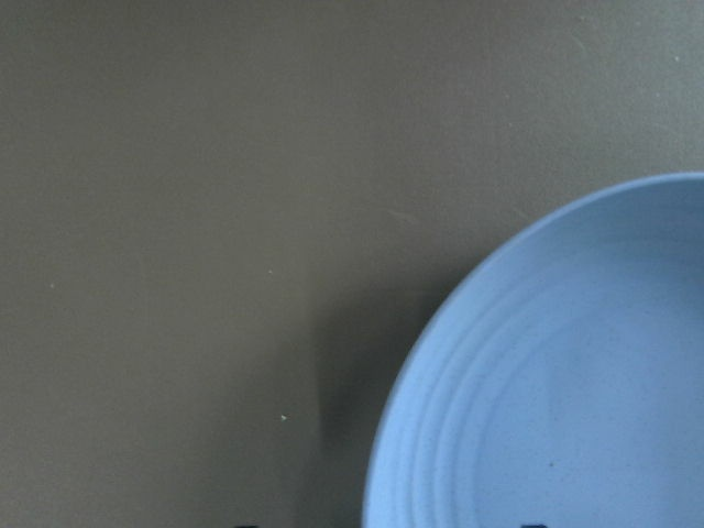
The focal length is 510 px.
1. Could you tell me how far apart the point at (205, 134) and the blue plate located at (572, 385) really are?
Around 6.3 inches
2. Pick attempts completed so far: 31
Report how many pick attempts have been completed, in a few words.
31 pick attempts
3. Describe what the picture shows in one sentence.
A light blue round dish with ridged rings inside its rim sits partly in view at the lower right on a plain, dark grey-brown surface with a few small specks.
4. From the camera, how far is the point at (238, 316)?
Around 7.0 inches
5. If I'm looking through this camera, how far away is the blue plate located at (572, 385)?
Around 7.5 inches
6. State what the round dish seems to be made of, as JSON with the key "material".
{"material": "plastic"}
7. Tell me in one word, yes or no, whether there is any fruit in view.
No
